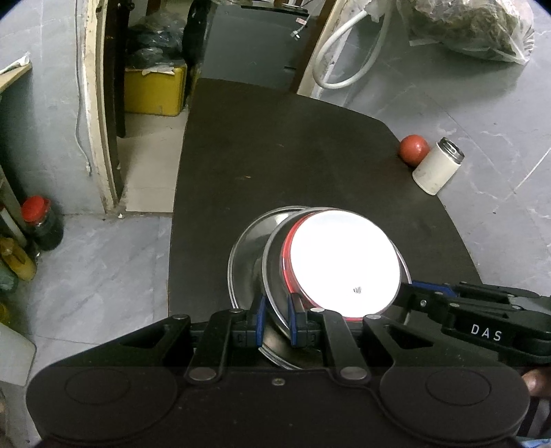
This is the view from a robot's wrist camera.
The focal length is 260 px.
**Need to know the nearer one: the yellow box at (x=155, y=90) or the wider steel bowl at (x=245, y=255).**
The wider steel bowl

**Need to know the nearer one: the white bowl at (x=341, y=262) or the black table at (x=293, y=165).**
The white bowl

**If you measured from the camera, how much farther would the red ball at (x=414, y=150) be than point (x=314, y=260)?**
28.3 cm

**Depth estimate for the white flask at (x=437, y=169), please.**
41.3 cm

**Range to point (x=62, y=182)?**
78.1 cm

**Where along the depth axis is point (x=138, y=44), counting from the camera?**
101.5 cm

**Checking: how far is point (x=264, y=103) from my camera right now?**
44.8 cm

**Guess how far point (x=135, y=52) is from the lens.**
102.8 cm

